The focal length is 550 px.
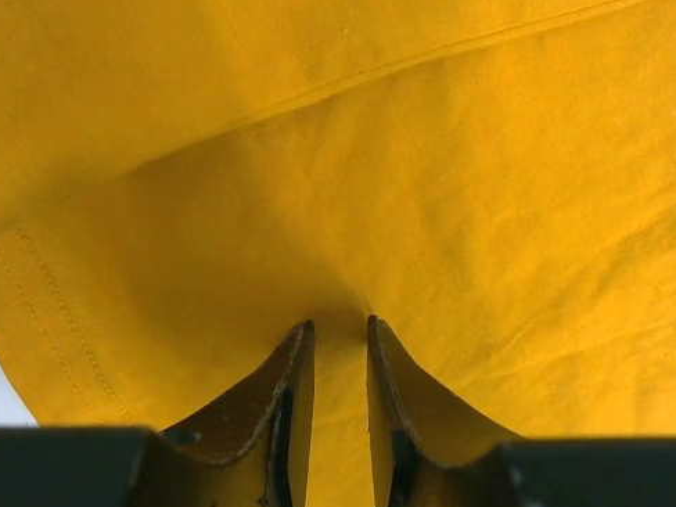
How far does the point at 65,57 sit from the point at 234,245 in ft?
0.183

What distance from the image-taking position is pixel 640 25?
13.4 centimetres

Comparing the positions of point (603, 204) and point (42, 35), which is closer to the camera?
point (42, 35)

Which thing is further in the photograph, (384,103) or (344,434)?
(344,434)

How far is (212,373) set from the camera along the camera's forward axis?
15.2 cm

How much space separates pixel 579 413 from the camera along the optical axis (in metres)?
0.180

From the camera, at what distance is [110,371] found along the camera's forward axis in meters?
0.146

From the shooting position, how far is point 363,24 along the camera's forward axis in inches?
4.88

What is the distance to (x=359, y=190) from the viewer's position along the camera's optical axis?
0.455 ft

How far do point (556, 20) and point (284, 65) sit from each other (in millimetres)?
66

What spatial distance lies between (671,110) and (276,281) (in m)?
0.115

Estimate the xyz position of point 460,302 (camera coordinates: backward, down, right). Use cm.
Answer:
(-15.6, 1.4, 3.5)

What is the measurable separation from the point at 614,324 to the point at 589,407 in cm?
3.2

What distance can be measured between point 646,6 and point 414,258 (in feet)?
0.276

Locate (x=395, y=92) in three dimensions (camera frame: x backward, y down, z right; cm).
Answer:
(-13.1, -3.9, 1.4)

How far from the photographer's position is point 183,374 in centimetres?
15.0

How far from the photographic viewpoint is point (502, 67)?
13.3cm

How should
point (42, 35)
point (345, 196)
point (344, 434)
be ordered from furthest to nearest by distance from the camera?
point (344, 434) > point (345, 196) > point (42, 35)

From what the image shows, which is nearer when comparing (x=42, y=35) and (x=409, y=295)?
(x=42, y=35)

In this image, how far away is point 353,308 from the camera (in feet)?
0.497

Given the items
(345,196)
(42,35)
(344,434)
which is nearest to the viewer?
(42,35)

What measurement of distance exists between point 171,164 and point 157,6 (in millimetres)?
34

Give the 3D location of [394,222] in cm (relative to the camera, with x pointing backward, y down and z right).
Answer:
(-14.3, -0.8, 1.5)
